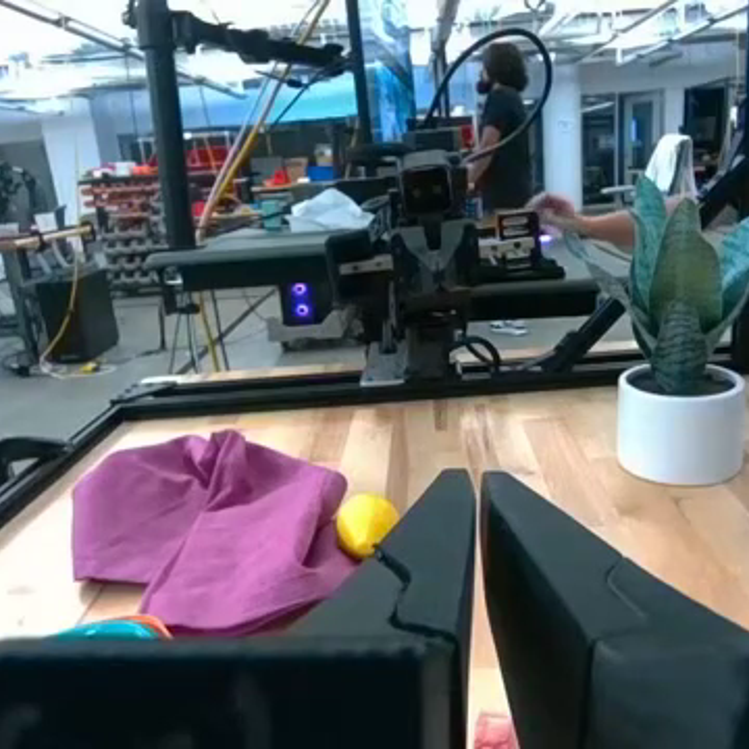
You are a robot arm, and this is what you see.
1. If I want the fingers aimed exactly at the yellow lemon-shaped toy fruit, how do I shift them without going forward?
left by 3.9 centimeters, then down by 17.0 centimeters
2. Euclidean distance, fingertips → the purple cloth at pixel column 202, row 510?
43.6 centimeters
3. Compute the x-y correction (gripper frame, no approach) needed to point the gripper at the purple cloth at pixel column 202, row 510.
left by 17.0 centimeters, then down by 20.8 centimeters
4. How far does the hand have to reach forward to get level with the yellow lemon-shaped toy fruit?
27.4 centimeters
